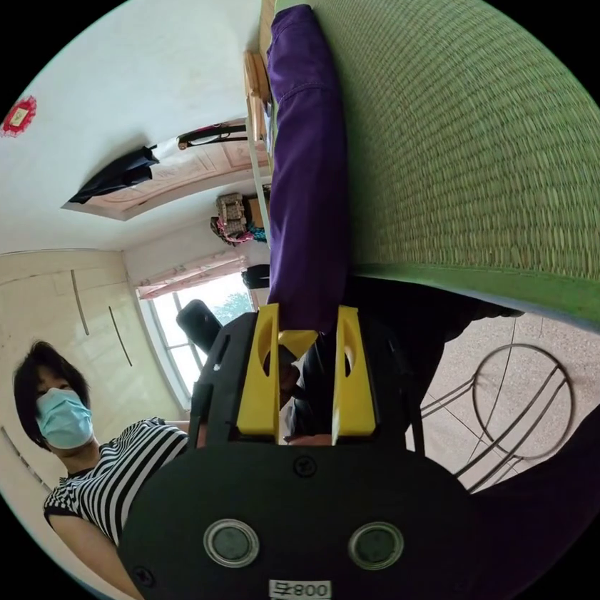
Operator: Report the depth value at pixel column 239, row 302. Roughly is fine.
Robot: The depth is 3.3 m.
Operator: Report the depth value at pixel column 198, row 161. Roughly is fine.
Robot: The depth is 1.4 m.
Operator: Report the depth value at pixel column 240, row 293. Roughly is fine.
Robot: The depth is 3.3 m.
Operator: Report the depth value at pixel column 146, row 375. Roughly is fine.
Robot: The depth is 2.8 m.
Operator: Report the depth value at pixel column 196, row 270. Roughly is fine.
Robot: The depth is 2.8 m.
